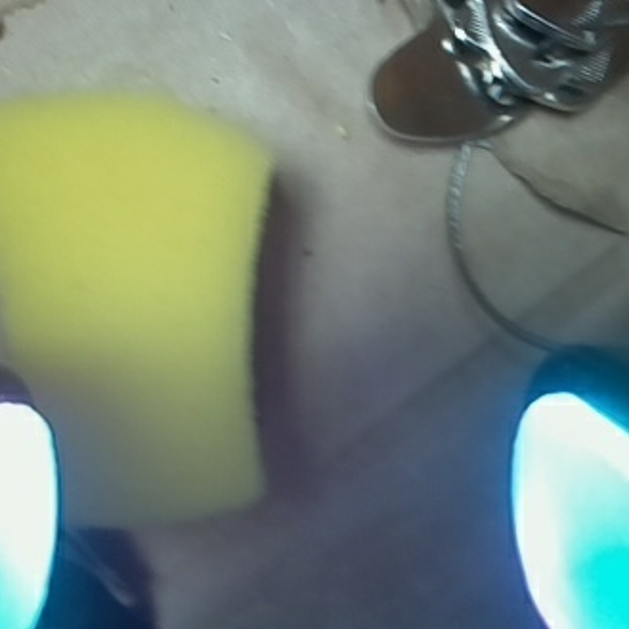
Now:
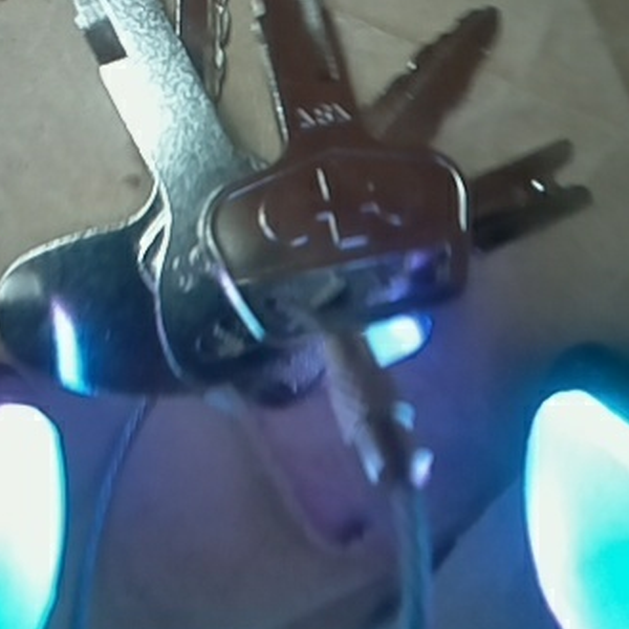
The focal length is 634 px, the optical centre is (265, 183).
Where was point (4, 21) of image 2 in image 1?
out of view
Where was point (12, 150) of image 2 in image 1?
out of view
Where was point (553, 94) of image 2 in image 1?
out of view
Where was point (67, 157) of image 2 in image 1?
out of view
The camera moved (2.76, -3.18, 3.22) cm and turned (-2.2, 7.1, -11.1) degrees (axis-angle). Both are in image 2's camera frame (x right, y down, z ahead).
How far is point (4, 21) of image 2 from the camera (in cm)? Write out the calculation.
In image 1: out of view, so can't triangulate
Depth by eye ≈ 7.4 cm
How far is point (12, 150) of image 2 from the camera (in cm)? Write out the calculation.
In image 1: out of view, so can't triangulate
Depth by eye ≈ 7.4 cm
